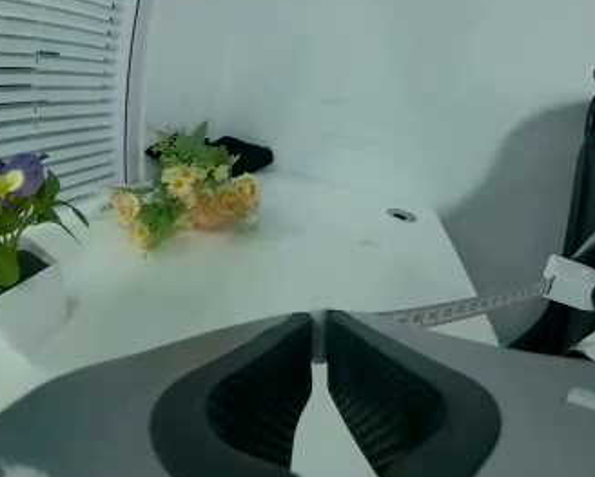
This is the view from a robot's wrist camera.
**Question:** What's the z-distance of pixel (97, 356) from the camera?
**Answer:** About 19 cm.

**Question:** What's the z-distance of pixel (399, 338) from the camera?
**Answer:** About 9 cm.

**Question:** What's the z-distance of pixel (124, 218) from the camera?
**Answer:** About 31 cm.

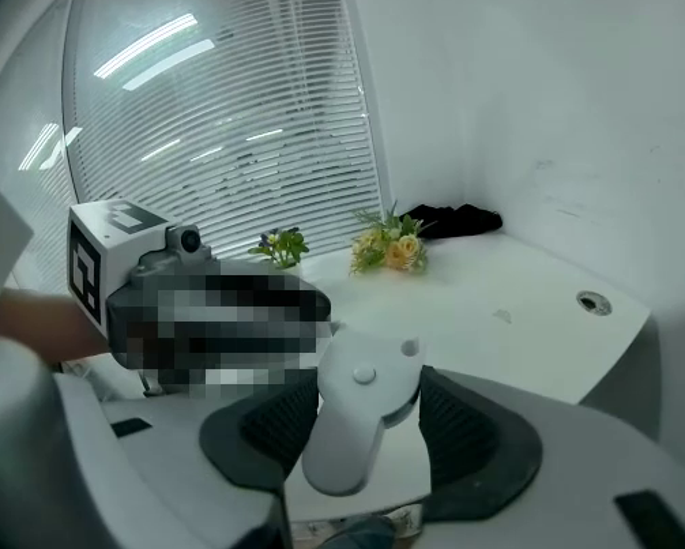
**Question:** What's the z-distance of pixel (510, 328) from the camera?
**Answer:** About 23 cm.

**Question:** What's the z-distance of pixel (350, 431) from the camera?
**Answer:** About 8 cm.

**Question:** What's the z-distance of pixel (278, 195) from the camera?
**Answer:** About 58 cm.

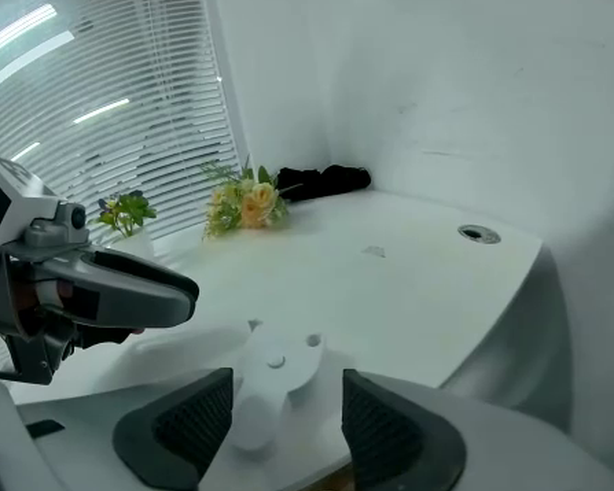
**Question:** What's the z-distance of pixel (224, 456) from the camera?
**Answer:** About 8 cm.

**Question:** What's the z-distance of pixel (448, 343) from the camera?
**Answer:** About 13 cm.

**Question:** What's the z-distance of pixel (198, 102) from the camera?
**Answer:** About 48 cm.

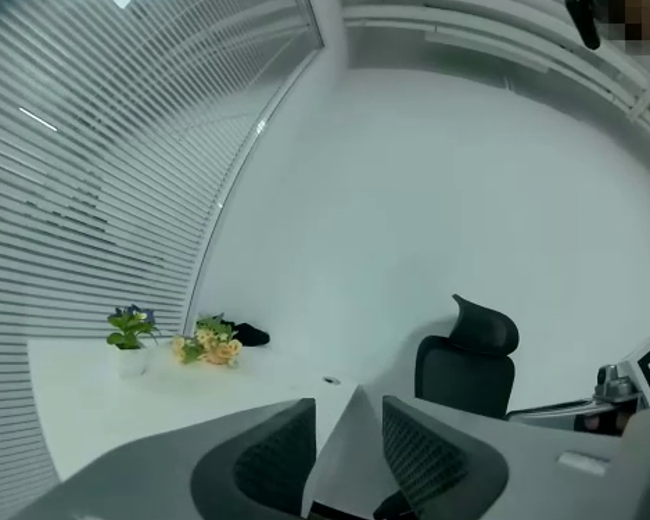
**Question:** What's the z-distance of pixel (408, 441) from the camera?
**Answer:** About 7 cm.

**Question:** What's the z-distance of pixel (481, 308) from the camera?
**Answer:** About 54 cm.

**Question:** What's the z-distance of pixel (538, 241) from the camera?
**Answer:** About 64 cm.

